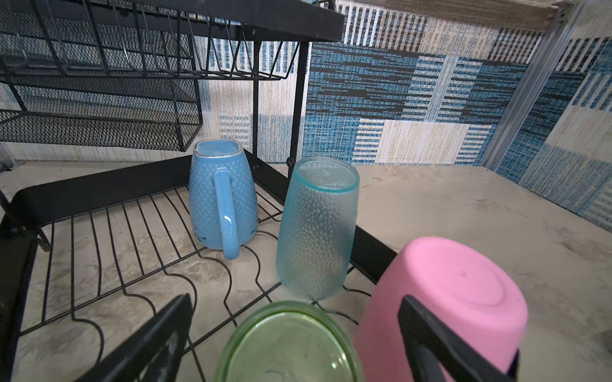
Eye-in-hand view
Under 4 cm from my fingertips to the translucent green cup?
Yes
